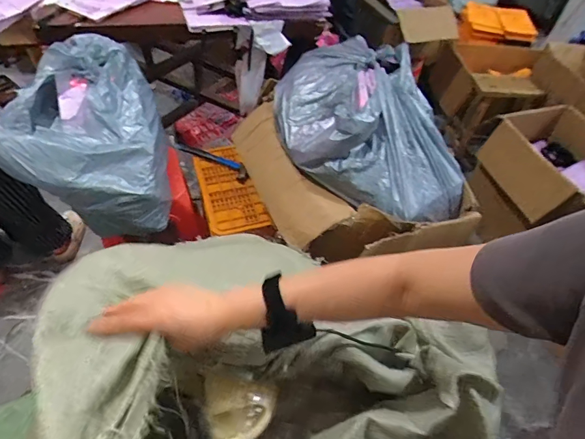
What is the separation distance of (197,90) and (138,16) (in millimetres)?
583

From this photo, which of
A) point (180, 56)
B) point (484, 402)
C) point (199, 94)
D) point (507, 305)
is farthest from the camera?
point (199, 94)

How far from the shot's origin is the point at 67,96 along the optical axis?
1.16 m

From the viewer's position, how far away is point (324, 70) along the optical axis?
1.31 meters

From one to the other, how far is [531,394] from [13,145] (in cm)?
180.2

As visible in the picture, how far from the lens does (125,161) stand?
1.04 metres

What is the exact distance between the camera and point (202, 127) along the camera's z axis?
7.439 ft

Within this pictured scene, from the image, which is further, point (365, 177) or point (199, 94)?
point (199, 94)

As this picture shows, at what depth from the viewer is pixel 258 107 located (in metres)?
1.45

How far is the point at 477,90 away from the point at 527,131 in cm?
36.5

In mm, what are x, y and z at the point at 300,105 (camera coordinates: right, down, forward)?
(26, -364, 1265)

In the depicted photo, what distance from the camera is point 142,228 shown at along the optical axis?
118.4cm

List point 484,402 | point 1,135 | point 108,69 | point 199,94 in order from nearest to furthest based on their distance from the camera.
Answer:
point 484,402, point 1,135, point 108,69, point 199,94

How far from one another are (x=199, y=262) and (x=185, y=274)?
3.3 cm

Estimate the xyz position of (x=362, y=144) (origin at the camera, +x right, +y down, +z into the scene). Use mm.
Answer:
(209, -223, 1181)

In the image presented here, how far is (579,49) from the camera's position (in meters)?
2.13

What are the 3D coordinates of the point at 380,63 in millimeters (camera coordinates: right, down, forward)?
(294, -523, 1328)

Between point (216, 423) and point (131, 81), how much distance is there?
1018 millimetres

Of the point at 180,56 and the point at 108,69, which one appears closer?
the point at 108,69

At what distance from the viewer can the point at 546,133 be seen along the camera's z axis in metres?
1.81

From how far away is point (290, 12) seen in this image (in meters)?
1.40

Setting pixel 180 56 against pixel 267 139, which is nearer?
pixel 267 139

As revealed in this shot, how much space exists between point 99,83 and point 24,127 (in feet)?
0.74
